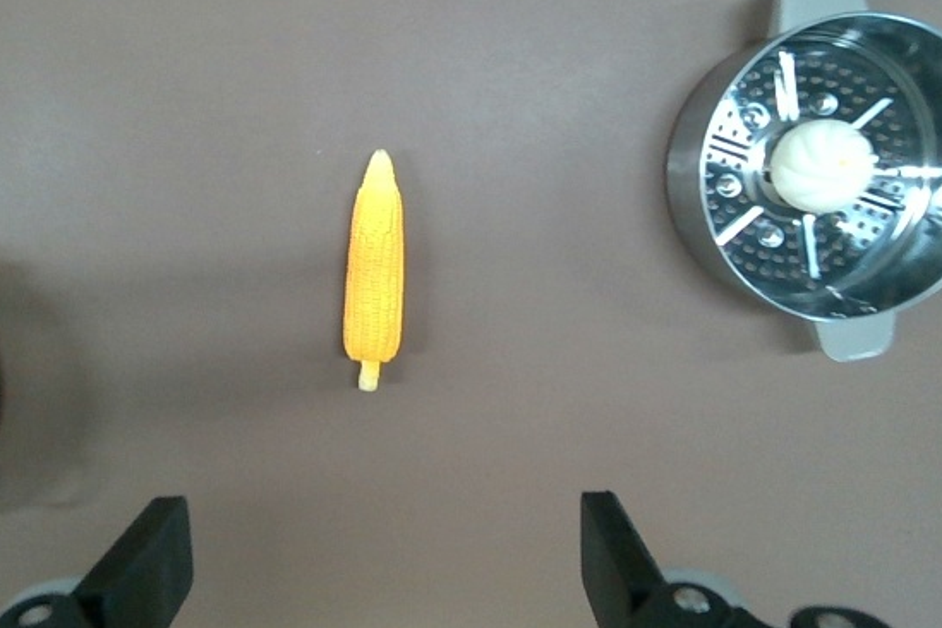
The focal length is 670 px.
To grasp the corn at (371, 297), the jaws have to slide left.
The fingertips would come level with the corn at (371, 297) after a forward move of thirty-nine centimetres.
